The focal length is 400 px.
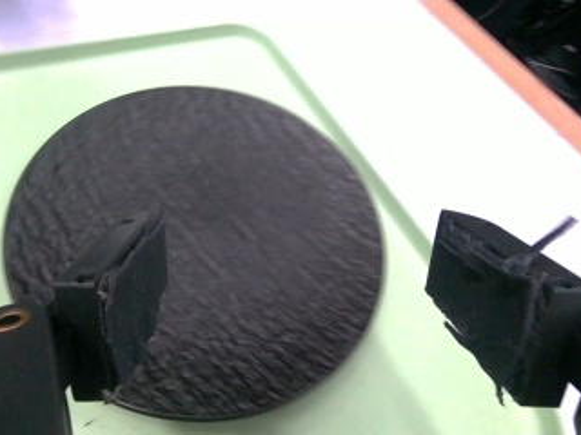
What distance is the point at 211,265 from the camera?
217 mm

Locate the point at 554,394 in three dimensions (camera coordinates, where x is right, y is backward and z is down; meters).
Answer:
(0.048, -0.075, 0.032)

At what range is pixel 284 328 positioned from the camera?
0.208m

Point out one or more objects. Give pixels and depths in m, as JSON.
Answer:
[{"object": "disc", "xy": [193, 225], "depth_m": 0.226}]

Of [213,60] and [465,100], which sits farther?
[465,100]

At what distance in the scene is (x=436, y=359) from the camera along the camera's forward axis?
0.780 feet

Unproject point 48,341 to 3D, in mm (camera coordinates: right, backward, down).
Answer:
(-37, -58, 19)

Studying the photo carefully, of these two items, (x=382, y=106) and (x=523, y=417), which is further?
(x=382, y=106)

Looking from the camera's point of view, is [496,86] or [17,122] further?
[496,86]

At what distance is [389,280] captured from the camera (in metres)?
0.258

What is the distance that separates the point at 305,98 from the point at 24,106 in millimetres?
205

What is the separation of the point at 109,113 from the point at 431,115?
27.3 cm

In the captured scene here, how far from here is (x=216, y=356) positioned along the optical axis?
7.61 inches

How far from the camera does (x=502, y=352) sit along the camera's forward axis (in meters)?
0.080

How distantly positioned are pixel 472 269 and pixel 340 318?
13.8cm

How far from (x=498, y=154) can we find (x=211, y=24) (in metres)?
0.282

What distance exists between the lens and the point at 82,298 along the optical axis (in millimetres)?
65

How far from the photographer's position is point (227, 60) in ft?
1.072
